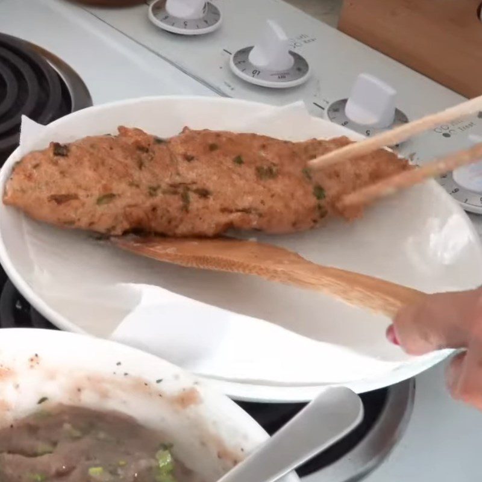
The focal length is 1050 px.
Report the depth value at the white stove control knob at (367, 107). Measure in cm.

The camera is 75.0 cm from the white stove control knob at (367, 107).

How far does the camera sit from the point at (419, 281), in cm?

It's roughly 64.3 cm from the lens.

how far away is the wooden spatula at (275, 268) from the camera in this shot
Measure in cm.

It's about 58.9 cm away.

